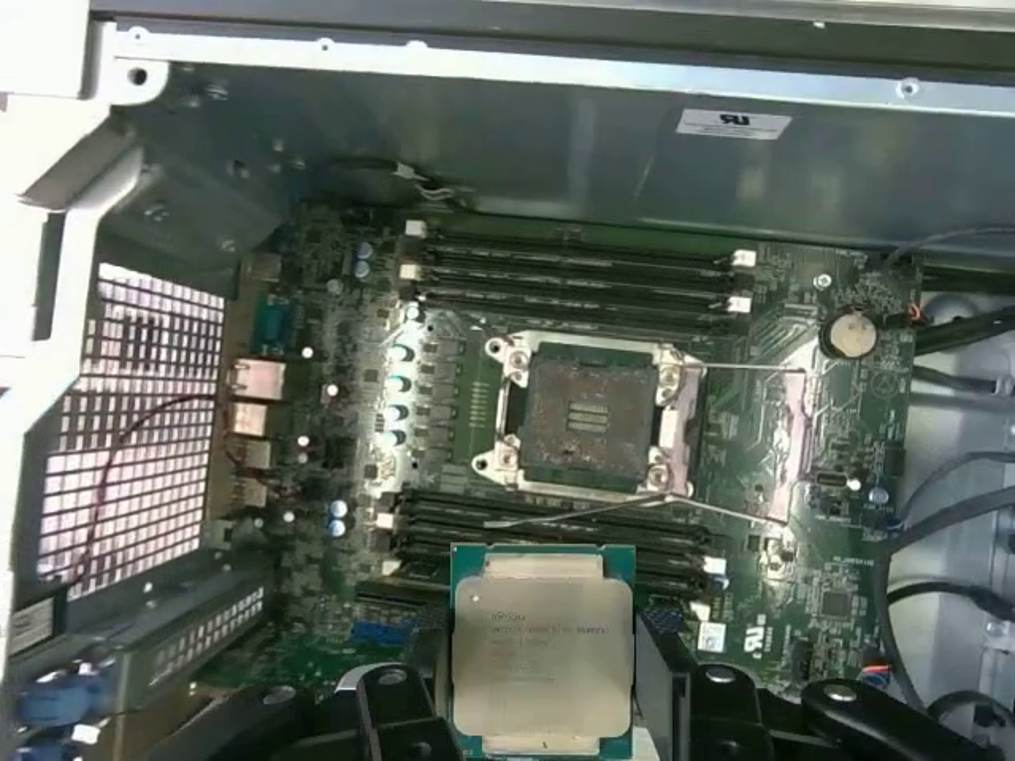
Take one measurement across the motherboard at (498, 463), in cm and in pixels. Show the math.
Actual span ≈ 30.7 cm
Edge pixels: (230, 438), (895, 500)
Span in pixels = √((895 - 230)² + (500 - 438)²) = 668 px
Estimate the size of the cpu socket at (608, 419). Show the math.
Actual span ≈ 8.8 cm
Edge pixels: (498, 407), (688, 428)
Span in pixels = √((688 - 498)² + (428 - 407)²) = 191 px
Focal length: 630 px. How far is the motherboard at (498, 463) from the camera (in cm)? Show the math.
Distance from the camera = focal length × actual span / span in pixels = 630 × 30.7 / 668 = 29.0 cm
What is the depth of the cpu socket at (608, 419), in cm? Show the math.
Distance from the camera = focal length × actual span / span in pixels = 630 × 8.8 / 191 = 29.0 cm
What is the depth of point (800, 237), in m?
0.284
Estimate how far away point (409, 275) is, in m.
0.287
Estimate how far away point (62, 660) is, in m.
0.192
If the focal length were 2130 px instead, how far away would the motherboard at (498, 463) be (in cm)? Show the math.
Distance from the camera = focal length × actual span / span in pixels = 2130 × 30.7 / 668 = 97.9 cm
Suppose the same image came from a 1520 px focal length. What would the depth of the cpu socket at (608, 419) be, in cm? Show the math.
Distance from the camera = focal length × actual span / span in pixels = 1520 × 8.8 / 191 = 70.0 cm
